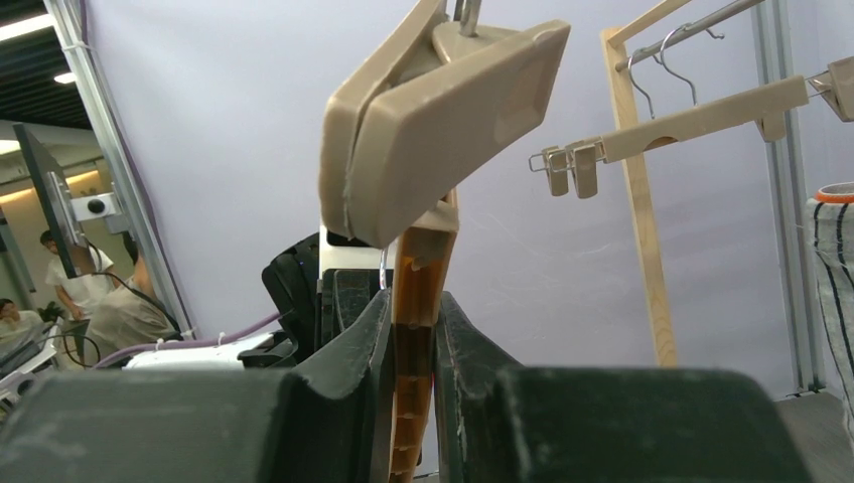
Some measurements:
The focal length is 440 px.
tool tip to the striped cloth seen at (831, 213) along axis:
3.3 cm
